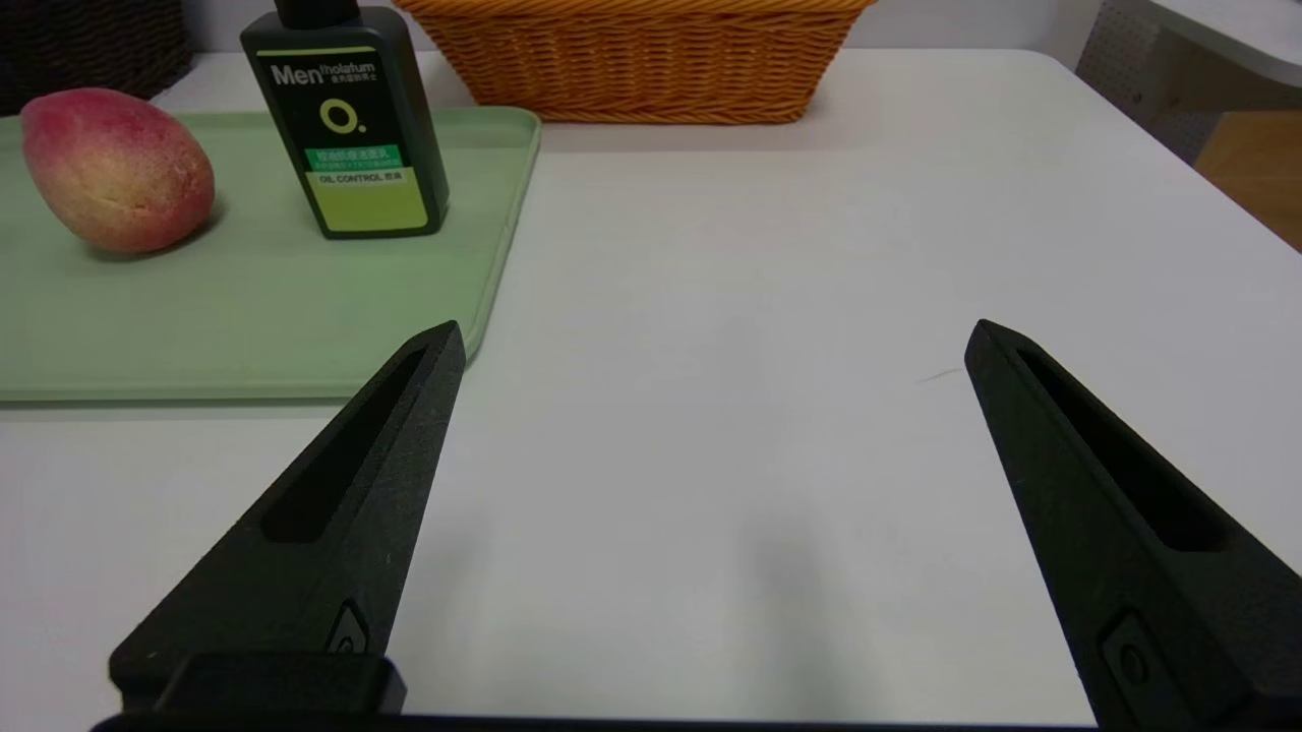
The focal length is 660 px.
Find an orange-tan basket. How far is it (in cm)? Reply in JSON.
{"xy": [716, 62], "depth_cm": 40.7}
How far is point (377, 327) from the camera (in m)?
0.291
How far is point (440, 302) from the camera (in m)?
0.303
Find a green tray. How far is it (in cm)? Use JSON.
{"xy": [264, 313], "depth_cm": 29.9}
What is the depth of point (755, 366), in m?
0.273
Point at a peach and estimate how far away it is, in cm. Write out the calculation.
Position in the image: (119, 169)
Edge pixels: (112, 91), (125, 252)
Size in pixels = √((125 − 112)² + (252 − 91)²) = 162 px
True size ≈ 7.5 cm
Depth = focal length × true size ÷ size in pixels = 660 × 7.5 ÷ 162 = 30.6 cm
